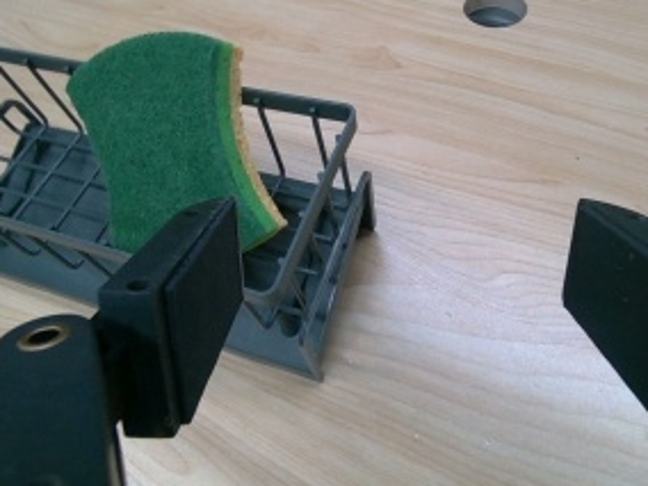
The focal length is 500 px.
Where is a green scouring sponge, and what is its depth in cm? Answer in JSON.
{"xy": [154, 92], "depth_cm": 20.3}
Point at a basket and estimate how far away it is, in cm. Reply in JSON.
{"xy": [10, 185], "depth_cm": 29.8}
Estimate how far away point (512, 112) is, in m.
0.33
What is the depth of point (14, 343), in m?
0.06
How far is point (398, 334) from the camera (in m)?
0.26
